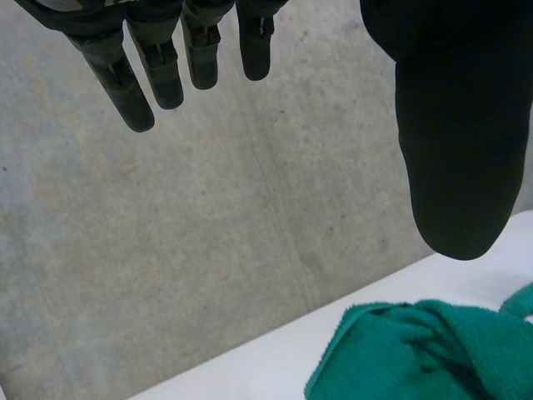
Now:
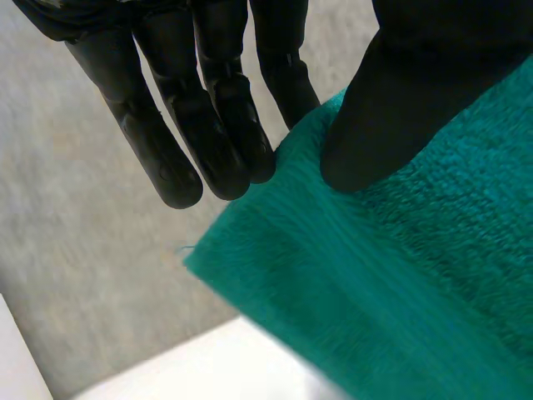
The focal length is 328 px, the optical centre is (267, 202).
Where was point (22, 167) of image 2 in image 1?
[9, 219]
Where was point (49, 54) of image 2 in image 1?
[41, 115]
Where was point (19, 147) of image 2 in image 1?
[7, 200]
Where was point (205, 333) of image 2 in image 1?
[176, 376]
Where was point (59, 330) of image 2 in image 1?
[35, 374]
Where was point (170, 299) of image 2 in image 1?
[145, 344]
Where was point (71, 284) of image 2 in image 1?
[50, 330]
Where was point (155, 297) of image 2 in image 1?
[130, 342]
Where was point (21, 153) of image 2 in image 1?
[9, 206]
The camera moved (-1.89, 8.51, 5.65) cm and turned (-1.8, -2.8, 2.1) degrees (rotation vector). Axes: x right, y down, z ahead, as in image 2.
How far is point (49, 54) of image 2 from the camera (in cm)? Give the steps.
Same point in image 1: (41, 115)
Lens distortion: small
With the camera's turn undone = (41, 115) rotated by (1.8, 2.8, -2.1) degrees = (59, 115)
Shift in y = 115 - 54 = 61 px
Pixels from centre = 115 - 202 = -87 px
Depth = (focal length * move down - pixels from centre * move ahead) / shift = (328 * 8.51 - (-87) * 5.65) / 61 = (2791.28 - (-491.55)) / 61 = 3282.83 / 61 = 53.8 cm
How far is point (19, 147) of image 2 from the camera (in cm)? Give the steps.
Same point in image 1: (7, 200)
Lens distortion: small
With the camera's turn undone = (7, 200) rotated by (1.8, 2.8, -2.1) degrees = (32, 199)
Shift in y = 199 - 147 = 52 px
Pixels from centre = 199 - 202 = -3 px
Depth = (focal length * move down - pixels from centre * move ahead) / shift = (328 * 8.51 - (-3) * 5.65) / 52 = (2791.28 - (-16.95)) / 52 = 2808.23 / 52 = 54.0 cm
